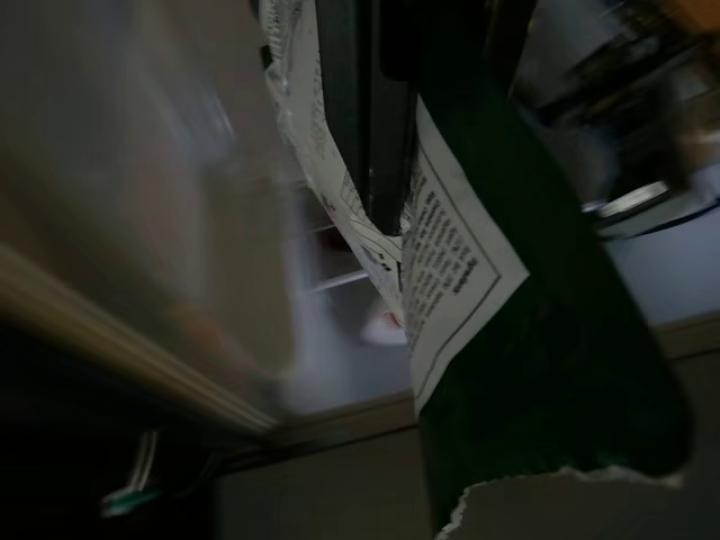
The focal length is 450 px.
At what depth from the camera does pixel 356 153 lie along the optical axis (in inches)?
3.02

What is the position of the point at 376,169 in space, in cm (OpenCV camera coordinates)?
(0.2, -1.9, 7.7)

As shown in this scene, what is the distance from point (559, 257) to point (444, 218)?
0.69 inches

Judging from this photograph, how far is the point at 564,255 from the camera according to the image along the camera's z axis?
64 mm

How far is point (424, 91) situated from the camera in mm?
65

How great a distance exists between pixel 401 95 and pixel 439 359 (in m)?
0.043

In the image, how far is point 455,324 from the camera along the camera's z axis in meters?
0.070

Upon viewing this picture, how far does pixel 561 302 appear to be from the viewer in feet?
0.209

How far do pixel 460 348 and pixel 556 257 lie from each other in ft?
0.065

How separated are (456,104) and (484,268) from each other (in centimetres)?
2.4

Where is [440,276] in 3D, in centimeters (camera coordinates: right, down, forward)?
(1.3, 0.0, 7.1)

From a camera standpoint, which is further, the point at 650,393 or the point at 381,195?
the point at 381,195

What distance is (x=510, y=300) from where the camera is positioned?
0.220 feet

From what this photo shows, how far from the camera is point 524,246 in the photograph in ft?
0.215

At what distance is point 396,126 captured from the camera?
69mm

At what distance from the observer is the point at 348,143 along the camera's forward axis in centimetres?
7.7

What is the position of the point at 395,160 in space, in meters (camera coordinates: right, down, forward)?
(0.006, -0.020, 0.074)

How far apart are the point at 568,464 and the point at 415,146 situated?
0.173 feet
